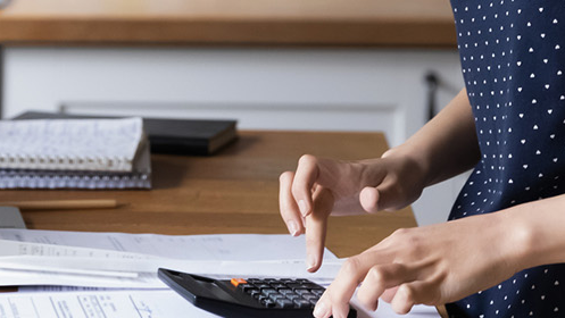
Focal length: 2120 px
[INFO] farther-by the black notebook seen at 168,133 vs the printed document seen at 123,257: 0.50 m.
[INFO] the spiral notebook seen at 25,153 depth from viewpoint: 1.79 m.
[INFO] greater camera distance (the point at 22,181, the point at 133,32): The point at 133,32.
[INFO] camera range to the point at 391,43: 2.64 m.
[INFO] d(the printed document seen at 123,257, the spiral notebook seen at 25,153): 0.35 m.
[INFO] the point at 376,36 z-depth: 2.64 m.
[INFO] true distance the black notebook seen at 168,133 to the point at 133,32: 0.67 m.
